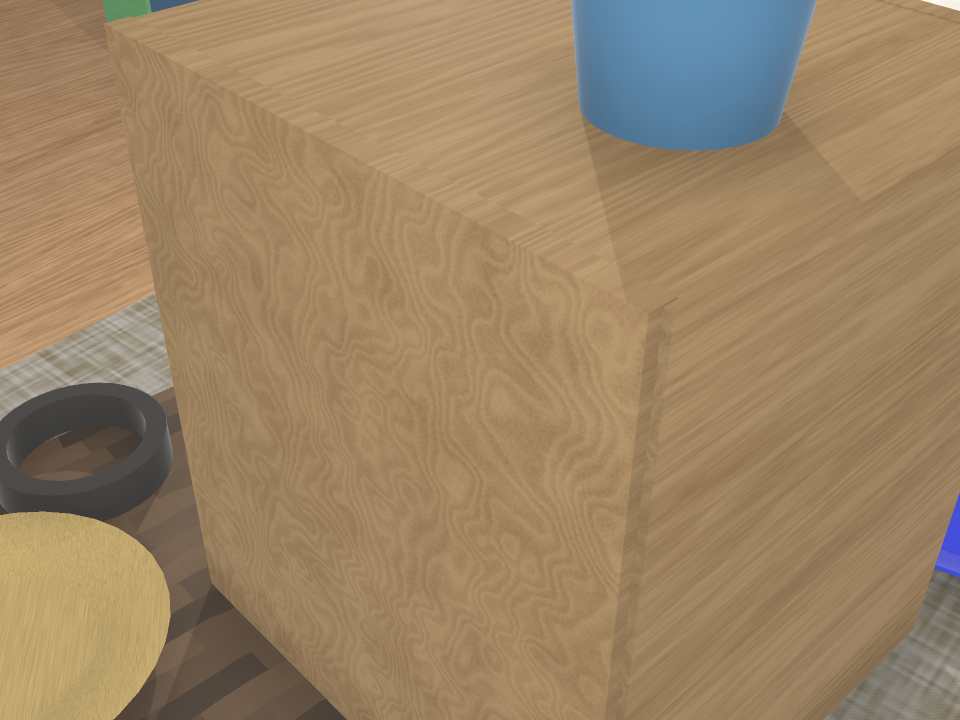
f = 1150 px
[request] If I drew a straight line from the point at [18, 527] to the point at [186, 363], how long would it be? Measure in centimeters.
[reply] 18.4 cm.
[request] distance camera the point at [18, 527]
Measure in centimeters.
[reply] 60.9 cm.
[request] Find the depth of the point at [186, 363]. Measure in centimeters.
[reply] 49.6 cm.
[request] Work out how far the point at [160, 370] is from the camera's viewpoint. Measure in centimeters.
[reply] 74.4 cm.
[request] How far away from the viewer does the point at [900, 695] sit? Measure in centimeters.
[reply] 54.1 cm.
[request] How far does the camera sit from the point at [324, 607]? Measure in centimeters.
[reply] 49.2 cm.
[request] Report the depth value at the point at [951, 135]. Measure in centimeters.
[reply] 34.8 cm.
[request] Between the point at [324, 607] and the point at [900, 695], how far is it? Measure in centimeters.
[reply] 27.3 cm.
